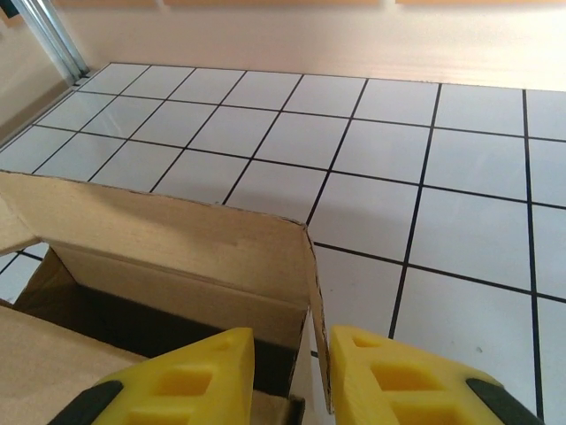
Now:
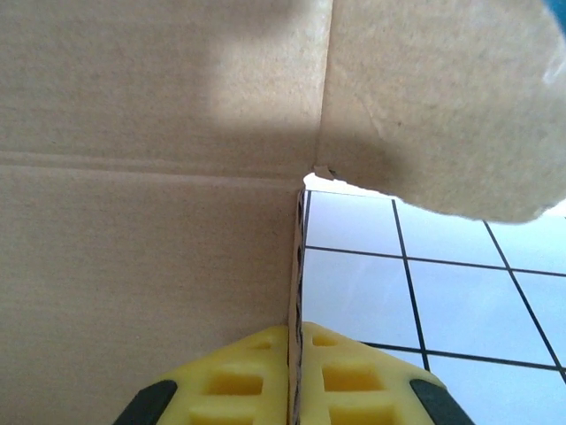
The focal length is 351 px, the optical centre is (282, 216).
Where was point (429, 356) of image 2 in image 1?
[533, 205]
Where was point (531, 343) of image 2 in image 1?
out of view
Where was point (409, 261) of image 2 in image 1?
[530, 140]
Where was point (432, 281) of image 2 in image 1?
[549, 155]
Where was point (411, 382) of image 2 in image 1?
on the gripper
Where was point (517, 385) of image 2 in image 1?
out of view
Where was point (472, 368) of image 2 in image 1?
out of view
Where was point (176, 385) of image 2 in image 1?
on the gripper
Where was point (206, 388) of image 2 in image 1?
on the gripper
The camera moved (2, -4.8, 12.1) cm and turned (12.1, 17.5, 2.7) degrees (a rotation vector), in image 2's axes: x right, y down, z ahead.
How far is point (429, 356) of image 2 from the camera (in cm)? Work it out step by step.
Same point in image 1: (533, 205)
Lens distortion: small
Without the rotation = (533, 205) rotated by (-12.1, -17.5, -2.7) degrees = (399, 268)
Disparity in y = 268 − 356 = -88 px
Pixels from centre = 268 − 216 = 52 px
Depth = (focal length × move down − pixels from centre × move ahead) ÷ disparity = (351 × (-4.8) − 52 × 12.1) ÷ (-88) = (-1684.8 − 629.2) ÷ (-88) = -2314 ÷ (-88) = 26.3 cm
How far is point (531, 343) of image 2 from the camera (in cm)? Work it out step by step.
Same point in image 1: out of view, so can't triangulate
Estimated depth ≈ 27.2 cm
